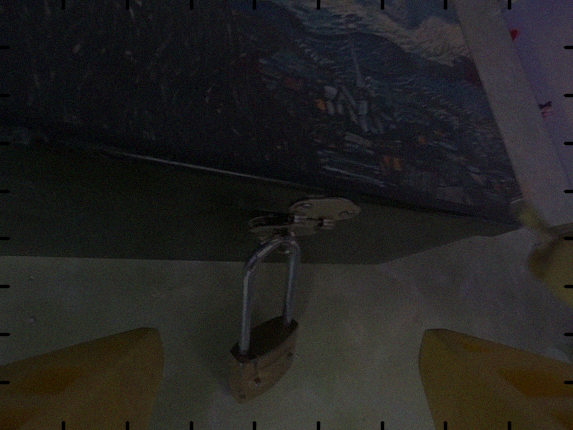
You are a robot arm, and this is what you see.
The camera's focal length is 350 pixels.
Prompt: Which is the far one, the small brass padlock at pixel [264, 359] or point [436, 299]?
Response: Point [436, 299]

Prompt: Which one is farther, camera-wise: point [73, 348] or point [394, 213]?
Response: Point [394, 213]

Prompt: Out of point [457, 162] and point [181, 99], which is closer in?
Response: Point [181, 99]

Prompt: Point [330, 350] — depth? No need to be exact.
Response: 7 inches

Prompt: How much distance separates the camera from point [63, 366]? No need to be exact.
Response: 3 inches

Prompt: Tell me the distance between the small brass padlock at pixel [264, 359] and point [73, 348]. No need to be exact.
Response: 3 inches

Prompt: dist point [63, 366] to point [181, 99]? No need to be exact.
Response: 2 inches

